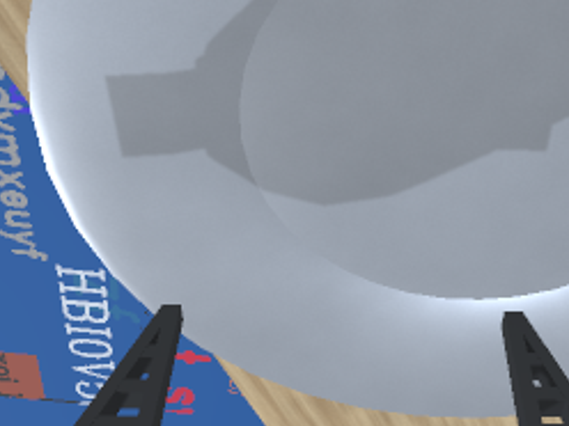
In terms of distance to the camera, between the plate @ (x=501, y=37) and point (x=285, y=292) the larger belongs to point (x=285, y=292).
The distance between the lens and point (x=480, y=120) is 187mm.
The camera is separated from point (x=437, y=308) by 235mm.
The depth of point (x=533, y=159) is 194mm.
The camera is separated from point (x=214, y=145) by 198mm.
Point (x=533, y=159) lies at a distance from the plate @ (x=501, y=37) of about 38mm.
The segment joining point (x=480, y=120) and point (x=214, y=145) has a length of 67mm.
